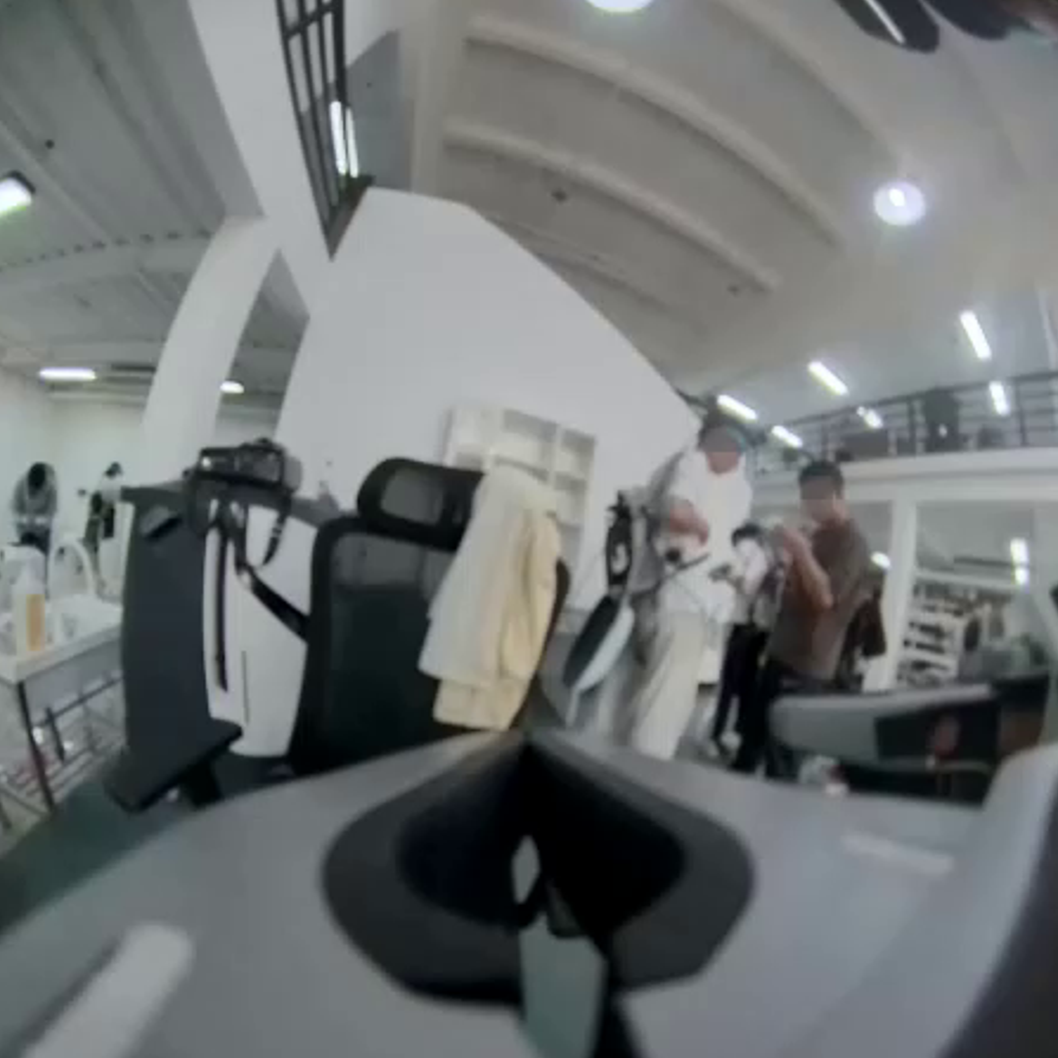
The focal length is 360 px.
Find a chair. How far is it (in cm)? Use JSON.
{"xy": [363, 623], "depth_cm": 66.6}
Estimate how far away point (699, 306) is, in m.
4.670
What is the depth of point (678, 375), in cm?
506.1
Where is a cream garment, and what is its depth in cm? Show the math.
Location: (500, 595)
Endpoints: (440, 586), (553, 614)
Size in pixels = sqrt((553 - 440)**2 + (614 - 586)**2) = 116 px
Physical size ~ 20.3 cm
Distance from the camera = focal length * physical size / size in pixels = 360 * 20.3 / 116 = 63.0 cm
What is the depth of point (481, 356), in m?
2.206
